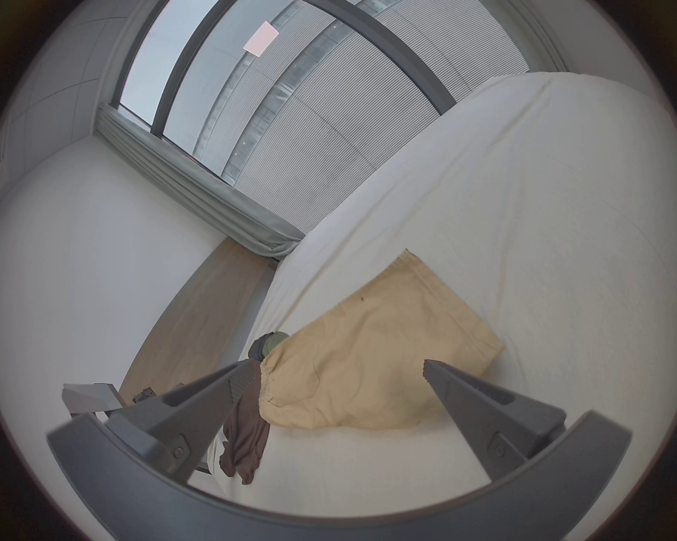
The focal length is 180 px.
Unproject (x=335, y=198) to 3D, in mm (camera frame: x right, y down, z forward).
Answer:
(-18, -520, 1248)

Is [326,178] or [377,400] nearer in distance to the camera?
[377,400]

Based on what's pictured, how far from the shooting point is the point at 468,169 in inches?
13.21

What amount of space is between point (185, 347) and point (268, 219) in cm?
96.2

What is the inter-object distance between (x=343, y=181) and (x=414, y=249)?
100.2 centimetres

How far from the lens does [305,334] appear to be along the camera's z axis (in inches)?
15.97

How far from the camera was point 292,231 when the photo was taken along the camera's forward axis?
133.8 cm

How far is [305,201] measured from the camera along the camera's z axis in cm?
127.6

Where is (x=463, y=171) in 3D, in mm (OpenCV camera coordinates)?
(298, -236, 346)

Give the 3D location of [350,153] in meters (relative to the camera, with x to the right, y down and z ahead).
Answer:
(0.083, -0.757, 1.046)

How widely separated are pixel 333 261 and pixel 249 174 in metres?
1.058

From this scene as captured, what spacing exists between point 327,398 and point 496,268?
31.3 centimetres

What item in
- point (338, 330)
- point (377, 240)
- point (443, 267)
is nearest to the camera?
point (443, 267)

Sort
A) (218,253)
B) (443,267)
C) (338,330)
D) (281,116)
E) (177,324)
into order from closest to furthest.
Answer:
1. (443,267)
2. (338,330)
3. (177,324)
4. (281,116)
5. (218,253)

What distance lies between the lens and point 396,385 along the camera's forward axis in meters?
0.189

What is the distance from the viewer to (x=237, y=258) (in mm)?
1230

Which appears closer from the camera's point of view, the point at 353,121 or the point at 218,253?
the point at 353,121

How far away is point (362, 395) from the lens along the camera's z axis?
0.696 feet

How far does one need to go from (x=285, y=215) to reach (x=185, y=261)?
2.575ft

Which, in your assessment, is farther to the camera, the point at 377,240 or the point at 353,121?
the point at 353,121

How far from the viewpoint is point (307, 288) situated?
665mm

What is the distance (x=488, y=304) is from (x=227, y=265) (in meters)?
1.354

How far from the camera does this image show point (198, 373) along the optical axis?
0.696 m
